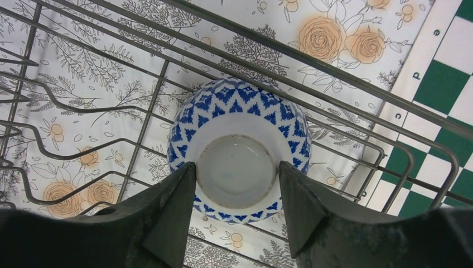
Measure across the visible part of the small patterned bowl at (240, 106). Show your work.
Real size ≈ 9.4 cm
Edges: (210, 217), (265, 91)
Apparent size = √((265 - 210)² + (217 - 91)²) = 137 px
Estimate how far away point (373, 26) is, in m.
0.202
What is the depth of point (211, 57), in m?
0.212
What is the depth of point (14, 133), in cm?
22.9
